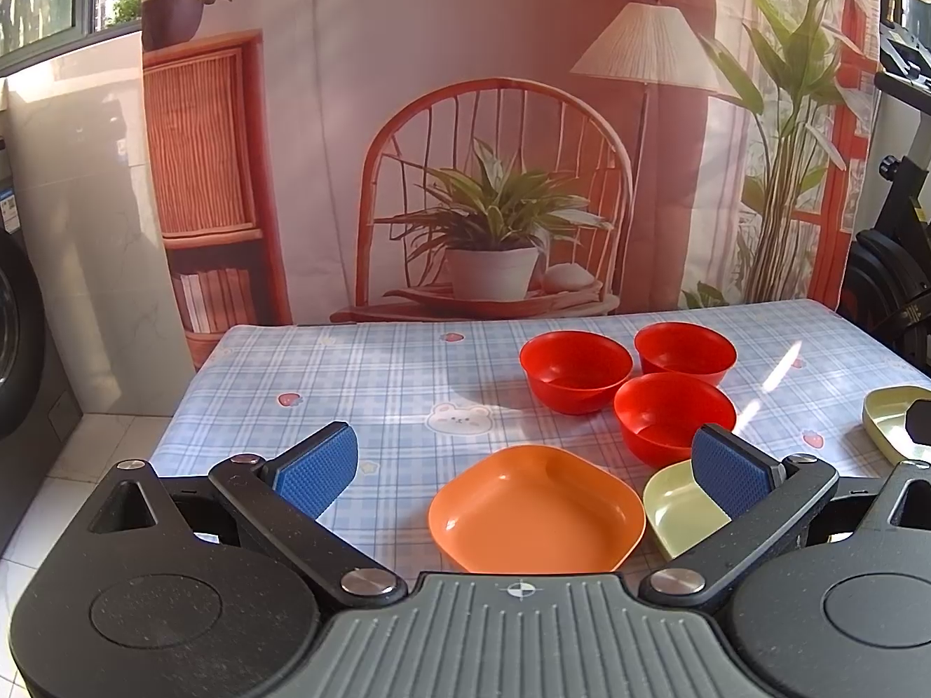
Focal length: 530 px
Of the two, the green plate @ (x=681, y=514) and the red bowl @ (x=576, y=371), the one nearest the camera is the green plate.
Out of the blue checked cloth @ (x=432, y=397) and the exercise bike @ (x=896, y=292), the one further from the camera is the exercise bike.
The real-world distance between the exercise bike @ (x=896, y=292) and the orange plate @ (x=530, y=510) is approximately 92.3 centimeters.
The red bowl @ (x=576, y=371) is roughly 11.0 centimeters across.
